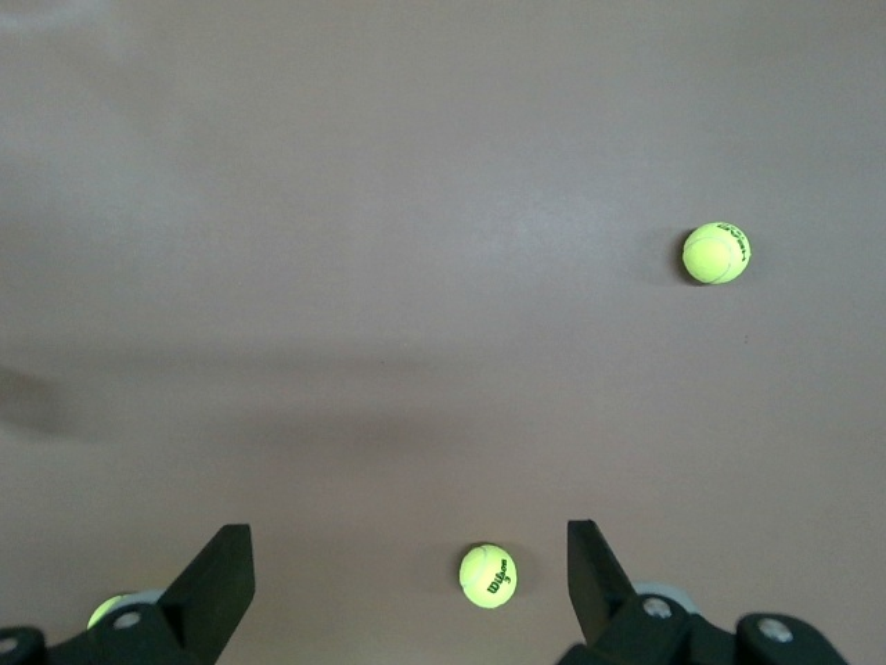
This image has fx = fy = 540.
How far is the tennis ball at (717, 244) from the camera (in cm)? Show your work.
Real span ≈ 6.5 cm
Endpoints: (717, 222), (717, 283)
Span in the image = 283 - 222 = 61 px
Distance = focal length × real span / span in the image = 540 × 6.5 / 61 = 57.5 cm
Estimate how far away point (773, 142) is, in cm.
60.0
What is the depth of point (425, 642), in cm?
68.6
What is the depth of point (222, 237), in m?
0.64
